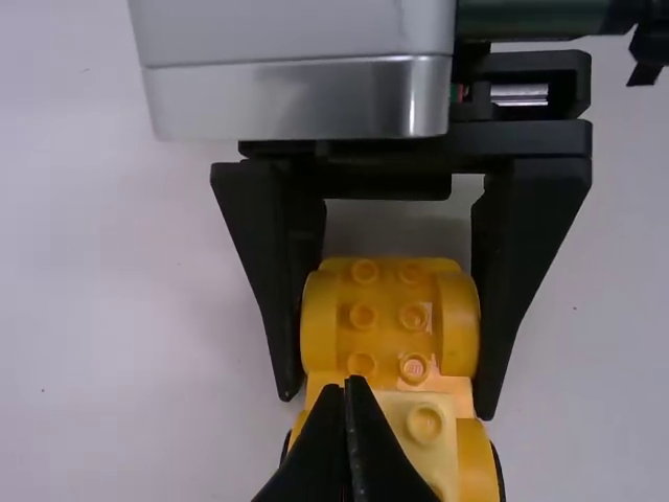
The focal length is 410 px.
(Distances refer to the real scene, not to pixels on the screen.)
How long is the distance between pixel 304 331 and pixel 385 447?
0.07 meters

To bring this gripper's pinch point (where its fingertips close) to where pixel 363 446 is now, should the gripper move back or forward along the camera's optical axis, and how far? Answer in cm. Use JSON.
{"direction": "back", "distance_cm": 3.2}

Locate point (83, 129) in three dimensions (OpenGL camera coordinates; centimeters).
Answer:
(-14.2, 6.9, -22.0)

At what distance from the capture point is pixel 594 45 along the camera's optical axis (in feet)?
0.78

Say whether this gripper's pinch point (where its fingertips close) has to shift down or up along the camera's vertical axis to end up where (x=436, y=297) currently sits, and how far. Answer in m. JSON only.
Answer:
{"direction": "up", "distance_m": 0.021}

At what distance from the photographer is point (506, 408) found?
14.2 centimetres

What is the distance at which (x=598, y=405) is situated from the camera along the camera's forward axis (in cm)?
14.1

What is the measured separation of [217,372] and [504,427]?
0.10 m

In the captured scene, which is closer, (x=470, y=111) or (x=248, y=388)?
(x=470, y=111)

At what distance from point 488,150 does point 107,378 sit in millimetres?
153

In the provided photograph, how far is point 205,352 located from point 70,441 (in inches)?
2.10

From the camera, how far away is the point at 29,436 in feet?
0.47

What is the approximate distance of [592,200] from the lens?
0.18 metres

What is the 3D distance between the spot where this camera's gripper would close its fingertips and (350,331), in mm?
39

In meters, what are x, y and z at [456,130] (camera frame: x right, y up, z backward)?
(0.027, 0.030, -0.098)

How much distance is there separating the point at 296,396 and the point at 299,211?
0.220 feet

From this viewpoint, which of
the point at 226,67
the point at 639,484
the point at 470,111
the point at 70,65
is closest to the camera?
the point at 226,67

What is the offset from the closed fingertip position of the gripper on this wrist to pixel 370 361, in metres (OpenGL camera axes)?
(0.008, 0.001, -0.034)

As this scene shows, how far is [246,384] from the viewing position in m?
0.15

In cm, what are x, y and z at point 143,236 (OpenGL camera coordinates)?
(-9.0, 0.8, -18.4)

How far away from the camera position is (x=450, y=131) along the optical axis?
9.8 centimetres

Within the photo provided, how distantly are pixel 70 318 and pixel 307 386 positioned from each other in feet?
0.35

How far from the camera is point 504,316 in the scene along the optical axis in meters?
0.11

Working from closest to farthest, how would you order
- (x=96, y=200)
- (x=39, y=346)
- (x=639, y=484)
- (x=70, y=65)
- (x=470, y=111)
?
(x=470, y=111) → (x=639, y=484) → (x=39, y=346) → (x=96, y=200) → (x=70, y=65)

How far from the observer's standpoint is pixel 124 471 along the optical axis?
0.14m
